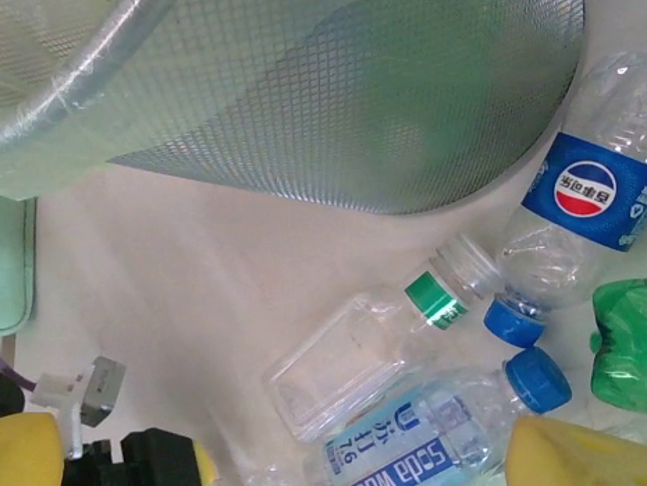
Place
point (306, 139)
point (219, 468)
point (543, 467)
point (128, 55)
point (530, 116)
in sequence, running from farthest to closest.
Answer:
point (219, 468) > point (530, 116) > point (306, 139) > point (128, 55) > point (543, 467)

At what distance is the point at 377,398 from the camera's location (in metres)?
0.33

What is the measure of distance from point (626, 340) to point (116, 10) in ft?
0.79

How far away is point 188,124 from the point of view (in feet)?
0.54

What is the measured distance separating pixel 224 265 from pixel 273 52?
345 millimetres

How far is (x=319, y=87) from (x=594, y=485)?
0.442ft

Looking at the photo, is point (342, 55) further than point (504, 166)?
No

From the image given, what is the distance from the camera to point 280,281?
1.440 ft

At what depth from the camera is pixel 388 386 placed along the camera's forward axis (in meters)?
0.32

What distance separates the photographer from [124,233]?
56.7 cm

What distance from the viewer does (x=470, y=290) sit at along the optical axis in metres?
0.32

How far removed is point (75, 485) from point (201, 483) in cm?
8.5

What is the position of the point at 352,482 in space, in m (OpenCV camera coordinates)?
(0.017, 0.139, 0.319)

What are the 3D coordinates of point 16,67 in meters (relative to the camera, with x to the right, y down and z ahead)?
(-0.150, -0.086, 0.254)

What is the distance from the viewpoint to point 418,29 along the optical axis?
0.594 ft

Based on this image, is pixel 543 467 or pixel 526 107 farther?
pixel 526 107

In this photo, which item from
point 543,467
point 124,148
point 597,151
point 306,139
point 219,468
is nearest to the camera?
point 543,467

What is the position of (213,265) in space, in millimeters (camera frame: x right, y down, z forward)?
(-99, 20, 485)

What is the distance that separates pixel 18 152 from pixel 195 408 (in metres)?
0.37

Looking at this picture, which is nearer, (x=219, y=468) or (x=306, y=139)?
(x=306, y=139)

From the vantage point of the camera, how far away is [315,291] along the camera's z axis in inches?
16.50

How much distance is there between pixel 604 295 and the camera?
262mm

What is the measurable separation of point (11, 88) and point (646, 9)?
33.6 cm
